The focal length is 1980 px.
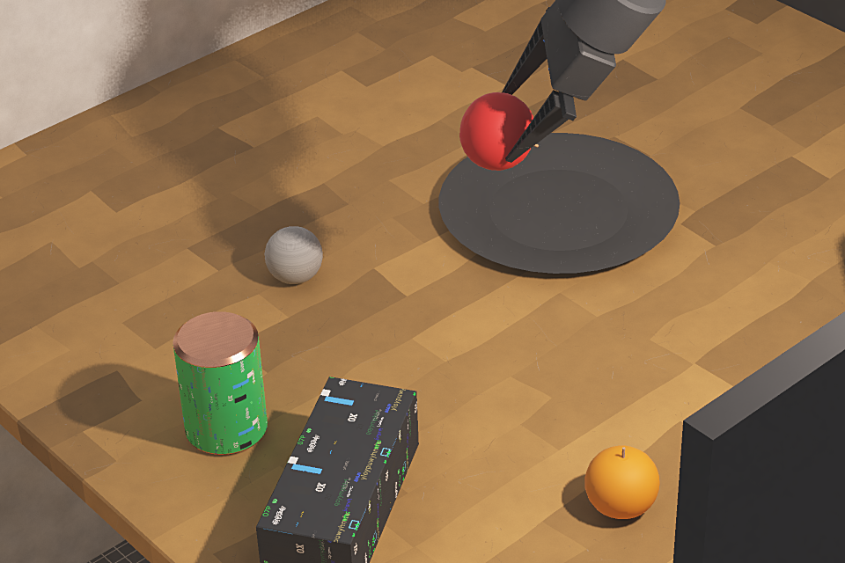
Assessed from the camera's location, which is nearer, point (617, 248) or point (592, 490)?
point (592, 490)

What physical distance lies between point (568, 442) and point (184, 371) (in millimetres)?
344

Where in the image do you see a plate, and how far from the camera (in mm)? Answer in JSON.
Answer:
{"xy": [562, 206], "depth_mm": 2025}

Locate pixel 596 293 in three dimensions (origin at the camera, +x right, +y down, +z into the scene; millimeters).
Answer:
(169, 12, 1918)

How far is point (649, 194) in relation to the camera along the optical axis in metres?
2.025

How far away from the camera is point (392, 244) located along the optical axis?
198.8cm

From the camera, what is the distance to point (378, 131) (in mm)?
2151

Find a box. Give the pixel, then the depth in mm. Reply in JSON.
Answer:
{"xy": [341, 476], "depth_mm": 1633}

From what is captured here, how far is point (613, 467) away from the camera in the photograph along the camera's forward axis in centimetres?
164.4

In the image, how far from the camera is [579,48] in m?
1.571

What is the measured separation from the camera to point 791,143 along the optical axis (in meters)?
2.110

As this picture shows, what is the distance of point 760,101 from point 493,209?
1.174 ft

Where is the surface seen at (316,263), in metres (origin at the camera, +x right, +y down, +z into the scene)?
(-0.103, -0.018, 1.918)

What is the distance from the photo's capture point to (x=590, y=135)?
6.904 feet

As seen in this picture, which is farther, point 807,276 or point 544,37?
point 807,276

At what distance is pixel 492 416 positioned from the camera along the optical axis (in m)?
1.782

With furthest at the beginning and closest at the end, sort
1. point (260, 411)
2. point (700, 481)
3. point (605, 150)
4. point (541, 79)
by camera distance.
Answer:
1. point (541, 79)
2. point (605, 150)
3. point (260, 411)
4. point (700, 481)

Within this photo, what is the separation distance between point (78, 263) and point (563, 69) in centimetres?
62.2

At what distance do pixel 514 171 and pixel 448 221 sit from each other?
12.0 cm
